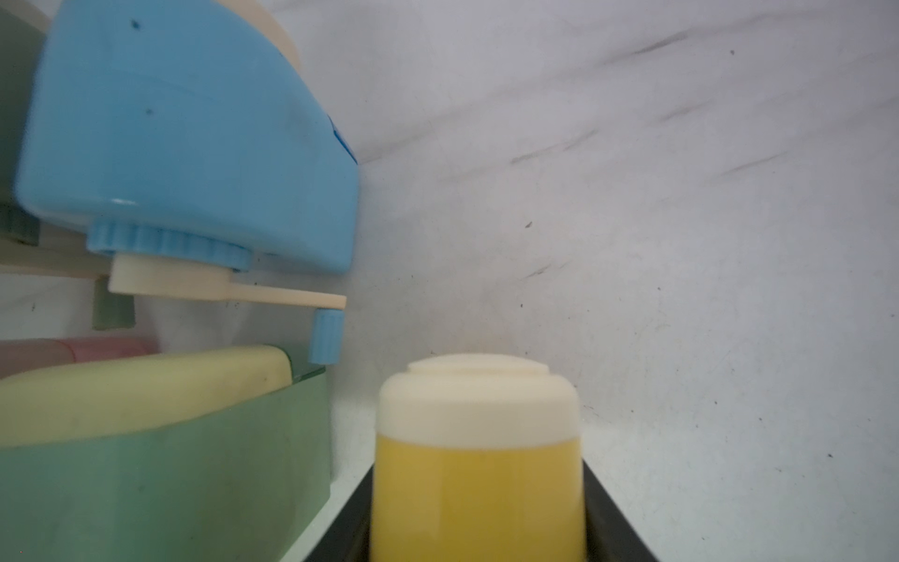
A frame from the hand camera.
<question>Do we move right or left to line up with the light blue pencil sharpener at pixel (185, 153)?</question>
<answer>The light blue pencil sharpener at pixel (185, 153)? left.</answer>
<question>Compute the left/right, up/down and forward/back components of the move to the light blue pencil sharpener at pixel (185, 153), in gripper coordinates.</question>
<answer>Shift 6.3 centimeters left, 8.0 centimeters up and 1.3 centimeters forward.</answer>
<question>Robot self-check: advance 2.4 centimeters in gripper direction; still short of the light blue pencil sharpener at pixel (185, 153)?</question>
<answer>no</answer>
